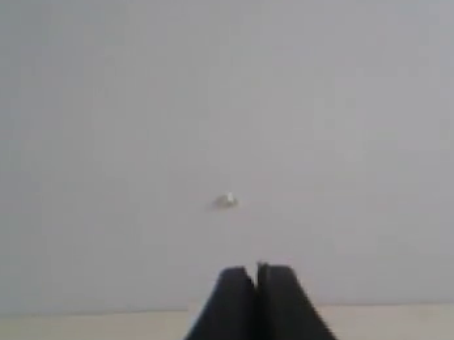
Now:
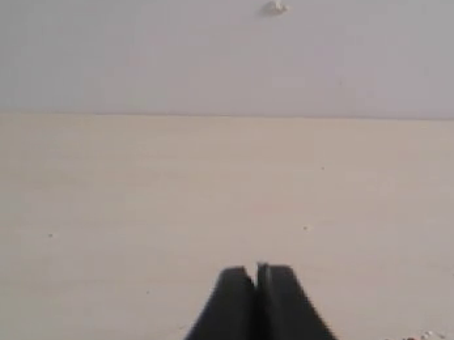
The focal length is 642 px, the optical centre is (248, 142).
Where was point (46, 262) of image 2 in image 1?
out of view
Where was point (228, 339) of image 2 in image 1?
on the gripper
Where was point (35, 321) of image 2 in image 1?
out of view
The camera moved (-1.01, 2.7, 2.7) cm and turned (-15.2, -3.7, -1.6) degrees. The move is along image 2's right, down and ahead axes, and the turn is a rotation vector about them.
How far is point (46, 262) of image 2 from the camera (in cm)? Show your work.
In image 1: out of view, so can't triangulate
Depth by eye ~ 45.6 cm
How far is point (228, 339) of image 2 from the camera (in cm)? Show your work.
In image 1: it moves with the camera, so can't triangulate
Depth by eye ~ 8.9 cm
